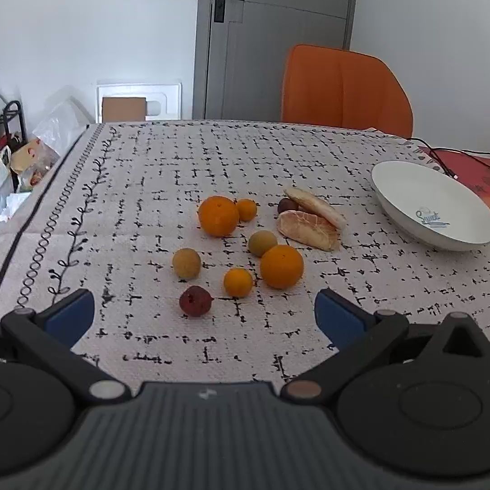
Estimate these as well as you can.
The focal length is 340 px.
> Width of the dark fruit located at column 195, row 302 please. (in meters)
0.024 m
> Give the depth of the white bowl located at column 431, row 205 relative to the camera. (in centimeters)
42.2 cm
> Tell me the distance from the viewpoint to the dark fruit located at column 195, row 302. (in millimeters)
252 mm
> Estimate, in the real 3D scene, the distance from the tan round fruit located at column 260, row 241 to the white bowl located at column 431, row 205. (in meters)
0.305 m
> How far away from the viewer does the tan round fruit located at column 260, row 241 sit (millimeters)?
320 mm
